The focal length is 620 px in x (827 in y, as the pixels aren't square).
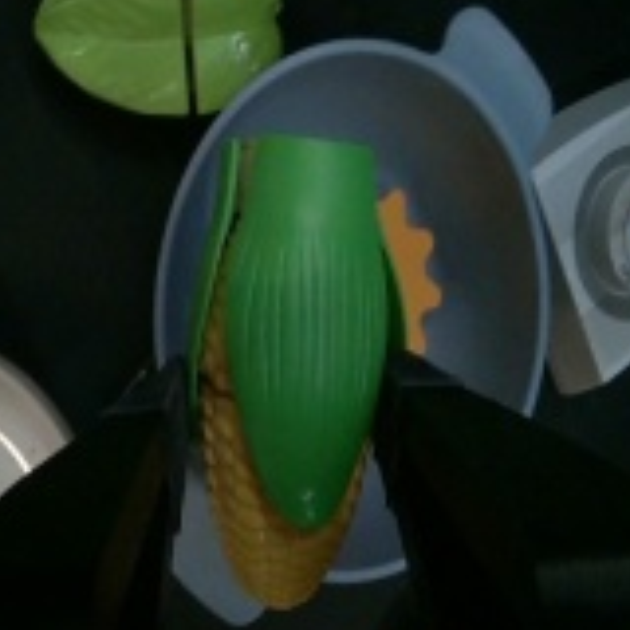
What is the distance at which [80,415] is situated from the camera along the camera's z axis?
230mm

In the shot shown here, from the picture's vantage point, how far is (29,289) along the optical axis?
223 mm

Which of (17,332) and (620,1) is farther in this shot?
(620,1)

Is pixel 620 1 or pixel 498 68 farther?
pixel 620 1

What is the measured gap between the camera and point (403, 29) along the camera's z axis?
260mm

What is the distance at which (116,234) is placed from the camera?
0.231 m

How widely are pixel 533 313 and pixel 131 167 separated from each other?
15.1 cm

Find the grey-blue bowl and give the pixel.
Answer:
(502,198)

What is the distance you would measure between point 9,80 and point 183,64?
3.05 inches

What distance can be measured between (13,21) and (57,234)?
62 mm

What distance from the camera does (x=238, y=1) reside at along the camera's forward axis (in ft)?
0.644

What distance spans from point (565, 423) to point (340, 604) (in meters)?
0.117

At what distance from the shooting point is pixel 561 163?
247 millimetres

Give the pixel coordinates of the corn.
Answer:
(289, 356)

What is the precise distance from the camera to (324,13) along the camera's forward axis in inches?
9.87

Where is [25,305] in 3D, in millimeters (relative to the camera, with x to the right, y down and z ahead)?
(-109, -3, 223)

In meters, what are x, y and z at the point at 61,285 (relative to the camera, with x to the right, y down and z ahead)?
(-0.097, -0.008, 0.226)

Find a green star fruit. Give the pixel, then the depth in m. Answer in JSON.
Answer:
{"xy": [183, 1], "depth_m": 0.191}

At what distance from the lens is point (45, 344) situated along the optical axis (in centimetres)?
22.6

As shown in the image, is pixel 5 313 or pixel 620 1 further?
pixel 620 1
